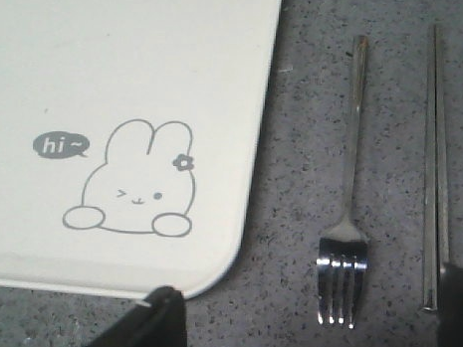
Give the along-axis distance from the fingertip plane to the long thin handle at (360, 41). [centimetres] Leave out the unit. -> 23.1
Looking down from my wrist, is the long thin handle at (360, 41) off to my left? -> no
What lateral correction lines the TCP up with the fork? [centimetres] Leave out the unit. Positive means left. -> -1.5
